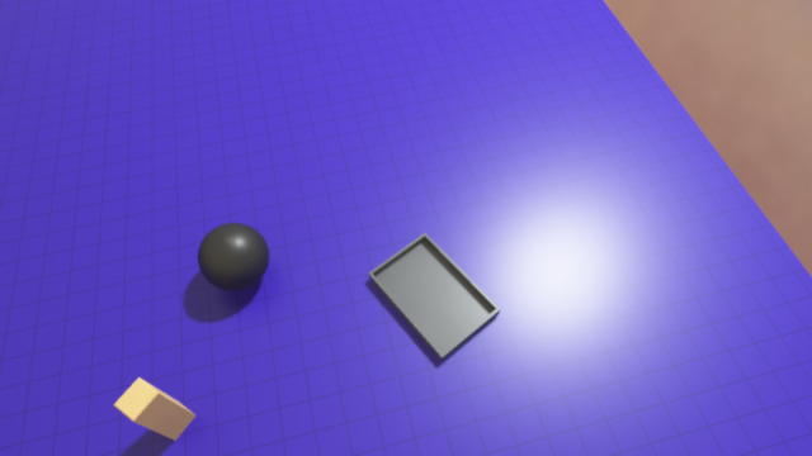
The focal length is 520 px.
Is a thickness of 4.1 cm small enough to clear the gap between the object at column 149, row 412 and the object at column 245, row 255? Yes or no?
Yes
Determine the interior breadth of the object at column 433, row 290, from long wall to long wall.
5.9 cm
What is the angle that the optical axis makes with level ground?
58°
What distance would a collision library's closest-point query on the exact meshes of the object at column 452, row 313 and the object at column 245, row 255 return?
8.4 cm
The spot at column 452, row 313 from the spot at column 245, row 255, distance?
17.3 cm
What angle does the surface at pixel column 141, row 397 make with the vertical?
89°
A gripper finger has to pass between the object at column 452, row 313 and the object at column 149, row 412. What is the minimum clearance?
17.0 cm
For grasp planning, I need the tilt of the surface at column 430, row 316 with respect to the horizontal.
0°
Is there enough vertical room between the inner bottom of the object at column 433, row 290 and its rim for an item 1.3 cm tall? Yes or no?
No
